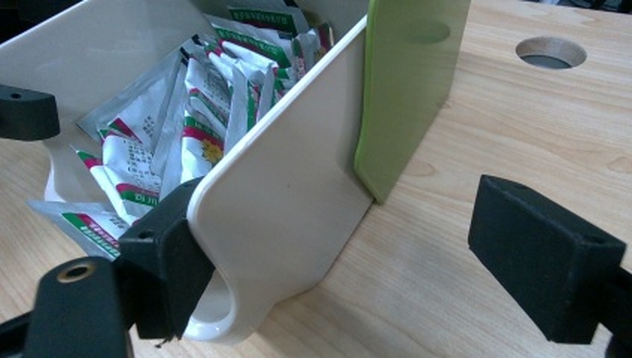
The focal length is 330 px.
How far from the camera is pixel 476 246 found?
0.095 meters

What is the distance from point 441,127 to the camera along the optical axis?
229mm

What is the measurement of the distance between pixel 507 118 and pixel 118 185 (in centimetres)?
24.6

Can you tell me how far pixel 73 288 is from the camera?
0.054 metres

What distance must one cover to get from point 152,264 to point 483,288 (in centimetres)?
15.3

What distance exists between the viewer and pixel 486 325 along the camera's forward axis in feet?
0.480

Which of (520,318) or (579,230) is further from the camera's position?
(520,318)

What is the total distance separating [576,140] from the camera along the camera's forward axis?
206 mm

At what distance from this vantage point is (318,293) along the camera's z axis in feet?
0.544

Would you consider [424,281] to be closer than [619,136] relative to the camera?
Yes

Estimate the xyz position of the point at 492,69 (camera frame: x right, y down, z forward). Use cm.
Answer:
(14.4, -8.9, 26.2)

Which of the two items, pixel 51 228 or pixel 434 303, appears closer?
pixel 434 303

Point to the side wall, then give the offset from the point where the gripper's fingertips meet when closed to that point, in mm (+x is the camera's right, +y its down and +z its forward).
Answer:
[291, 194], offset (-16, -2, -21)

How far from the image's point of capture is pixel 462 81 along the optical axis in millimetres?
258

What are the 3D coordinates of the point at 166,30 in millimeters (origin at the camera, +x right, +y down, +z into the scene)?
(-86, -85, 186)

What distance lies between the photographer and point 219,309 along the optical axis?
0.095 meters

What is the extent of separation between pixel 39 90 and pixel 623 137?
1.066ft

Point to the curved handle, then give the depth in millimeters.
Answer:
(216, 316), 96 millimeters

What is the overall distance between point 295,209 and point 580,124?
0.222 meters
